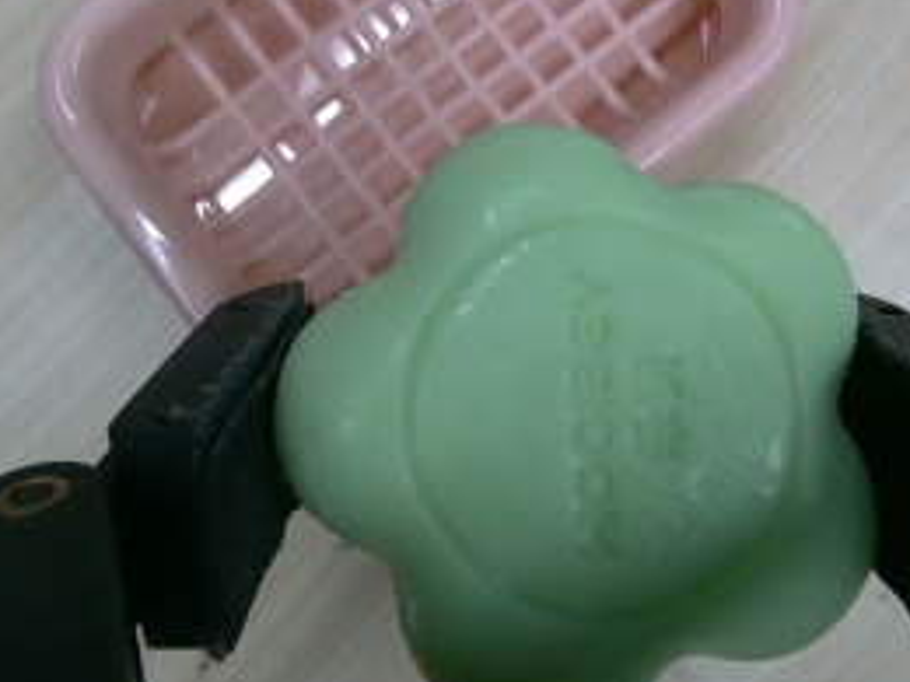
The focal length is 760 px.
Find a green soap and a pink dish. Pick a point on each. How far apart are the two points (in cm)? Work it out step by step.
Green soap: at (561, 435), depth: about 7.3 cm
Pink dish: at (376, 12), depth: about 15.7 cm
Difference across the image: about 7.7 cm
Depth difference = 15.7 - 7.3 = 8.4 cm
Straight-line distance = sqrt(difference across the image^2 + depth difference^2) = sqrt(7.7^2 + 8.4^2) = 11.4 cm
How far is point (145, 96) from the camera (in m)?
0.146
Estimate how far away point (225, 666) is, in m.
0.153
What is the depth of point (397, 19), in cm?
15.7
